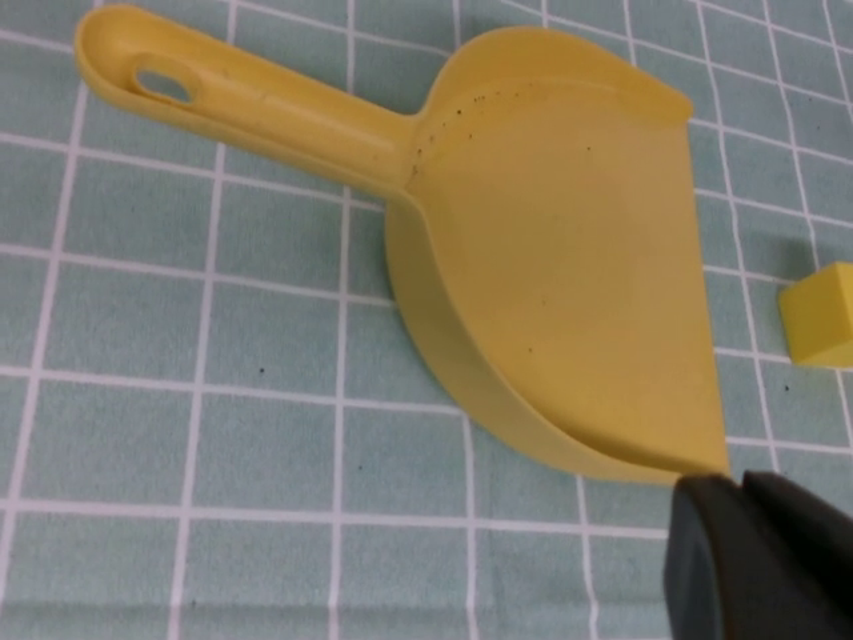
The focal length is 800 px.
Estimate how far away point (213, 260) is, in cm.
30.8
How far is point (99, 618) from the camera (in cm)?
25.2
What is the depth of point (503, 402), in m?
0.293
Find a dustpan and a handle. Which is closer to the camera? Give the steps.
Dustpan: pixel (535, 186), depth ≈ 37.0 cm
Handle: pixel (164, 72), depth ≈ 25.4 cm
Comparison: 25.4 < 37.0
Answer: handle
